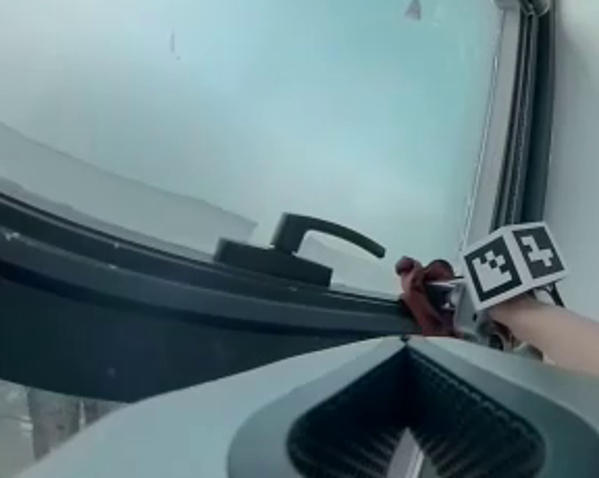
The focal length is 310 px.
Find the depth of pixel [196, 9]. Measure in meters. Approx. 0.251 meters.
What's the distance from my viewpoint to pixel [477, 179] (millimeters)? Approx. 531 millimeters.
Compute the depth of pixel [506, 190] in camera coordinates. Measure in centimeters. Approx. 48.6 centimeters.
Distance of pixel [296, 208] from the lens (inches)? Approx. 13.3 inches.
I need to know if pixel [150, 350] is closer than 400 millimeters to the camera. Yes.
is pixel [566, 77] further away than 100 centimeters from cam No.
